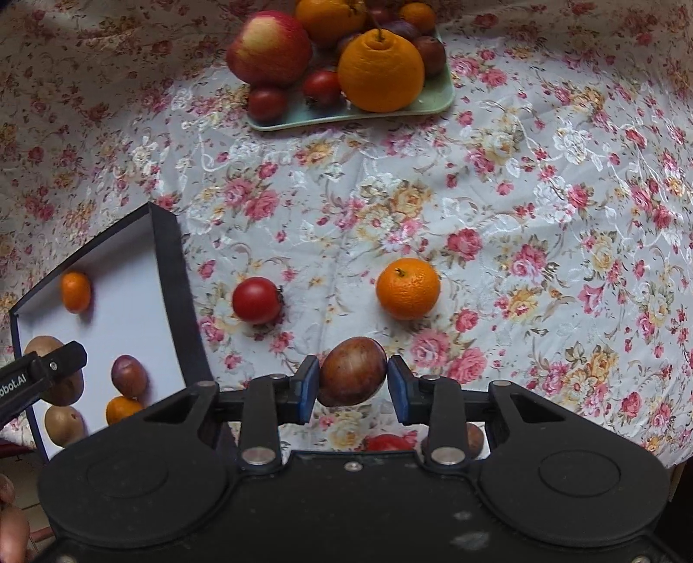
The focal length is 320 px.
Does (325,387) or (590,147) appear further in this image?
(590,147)

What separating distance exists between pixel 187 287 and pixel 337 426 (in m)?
0.159

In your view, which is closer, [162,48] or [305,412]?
[305,412]

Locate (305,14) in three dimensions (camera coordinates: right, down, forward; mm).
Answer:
(-44, -237, 207)

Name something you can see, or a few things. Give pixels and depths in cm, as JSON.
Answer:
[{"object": "mandarin", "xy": [408, 289], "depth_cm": 19.3}, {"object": "pale green plate", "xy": [438, 100], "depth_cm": 23.6}, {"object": "reddish-brown plum", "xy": [353, 373], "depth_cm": 12.4}, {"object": "tomato", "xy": [257, 300], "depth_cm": 20.9}, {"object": "box", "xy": [173, 277], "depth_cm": 22.0}, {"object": "apple", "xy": [269, 48], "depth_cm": 19.8}]

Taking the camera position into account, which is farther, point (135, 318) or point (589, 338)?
point (135, 318)

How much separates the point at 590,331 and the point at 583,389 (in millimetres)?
45

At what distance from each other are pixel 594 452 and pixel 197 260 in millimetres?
276

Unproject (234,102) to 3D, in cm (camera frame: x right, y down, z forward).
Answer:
(-11.9, -17.9, 26.7)

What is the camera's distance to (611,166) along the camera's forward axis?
0.209 meters

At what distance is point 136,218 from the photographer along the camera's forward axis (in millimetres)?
220

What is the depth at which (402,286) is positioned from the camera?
0.636 ft

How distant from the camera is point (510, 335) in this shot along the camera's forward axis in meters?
0.208

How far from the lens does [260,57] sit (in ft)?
0.662

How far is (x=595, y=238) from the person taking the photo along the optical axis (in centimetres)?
20.6

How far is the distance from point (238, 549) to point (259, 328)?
0.674 ft

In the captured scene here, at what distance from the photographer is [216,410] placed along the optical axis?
0.081 metres

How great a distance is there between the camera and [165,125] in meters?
0.277
